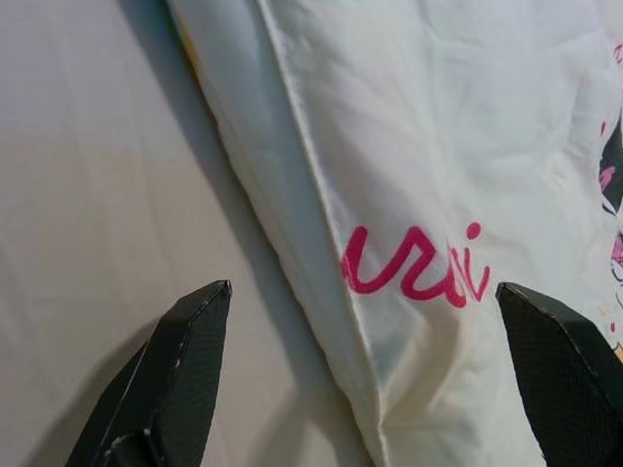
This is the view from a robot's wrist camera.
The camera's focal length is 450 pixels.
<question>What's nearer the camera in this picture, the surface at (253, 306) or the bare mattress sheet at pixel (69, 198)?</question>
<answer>The bare mattress sheet at pixel (69, 198).</answer>
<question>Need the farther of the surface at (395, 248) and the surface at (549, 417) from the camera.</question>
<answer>The surface at (395, 248).</answer>
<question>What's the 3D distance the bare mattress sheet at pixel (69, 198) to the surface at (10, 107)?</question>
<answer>2.1 centimeters.</answer>
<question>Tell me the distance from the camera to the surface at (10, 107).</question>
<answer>9.5 centimeters.</answer>
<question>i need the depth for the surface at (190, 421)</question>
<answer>8.0 centimeters.</answer>
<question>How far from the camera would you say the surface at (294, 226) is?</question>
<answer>13.1 centimeters.</answer>
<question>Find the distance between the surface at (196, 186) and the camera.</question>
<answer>13.0 centimeters.</answer>
